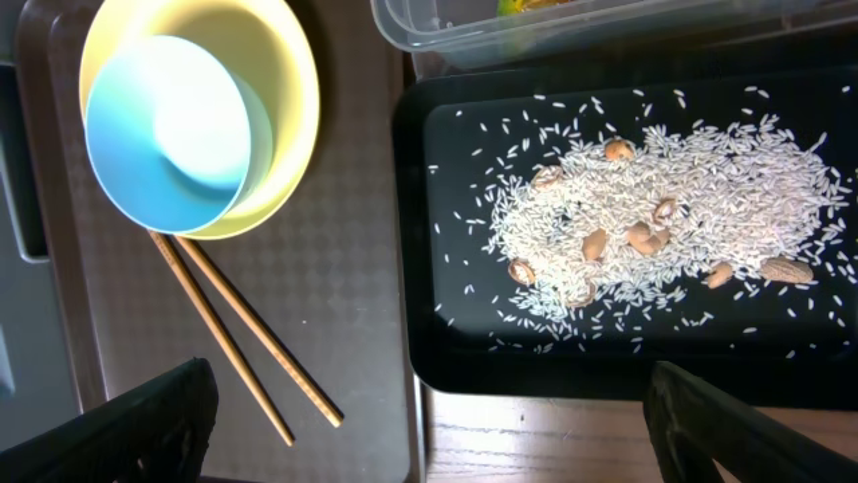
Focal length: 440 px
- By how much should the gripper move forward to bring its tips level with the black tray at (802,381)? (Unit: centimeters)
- 12.4 cm.
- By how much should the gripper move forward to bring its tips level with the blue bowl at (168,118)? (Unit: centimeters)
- 25.0 cm.
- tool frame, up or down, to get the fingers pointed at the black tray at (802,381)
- Down.
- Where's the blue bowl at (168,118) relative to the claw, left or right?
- Left.
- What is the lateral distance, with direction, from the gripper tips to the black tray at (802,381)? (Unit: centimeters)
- Right 21.9 cm.
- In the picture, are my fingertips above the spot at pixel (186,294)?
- No.
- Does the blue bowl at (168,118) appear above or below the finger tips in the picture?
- Above.
